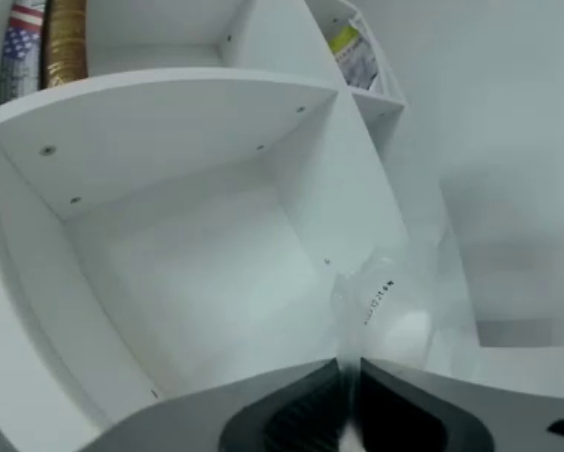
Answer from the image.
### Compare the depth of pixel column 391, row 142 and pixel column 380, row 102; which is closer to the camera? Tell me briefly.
I'd say pixel column 380, row 102.

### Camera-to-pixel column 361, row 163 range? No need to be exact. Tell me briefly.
Around 13 in.

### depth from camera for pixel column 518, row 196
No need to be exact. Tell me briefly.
I'd estimate 21 in.

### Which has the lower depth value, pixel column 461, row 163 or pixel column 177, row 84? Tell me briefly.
Pixel column 177, row 84 is closer to the camera.

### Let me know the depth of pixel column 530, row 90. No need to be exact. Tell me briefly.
Roughly 16 in from the viewpoint.

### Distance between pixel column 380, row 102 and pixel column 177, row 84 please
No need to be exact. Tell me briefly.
They're about 16 in apart.

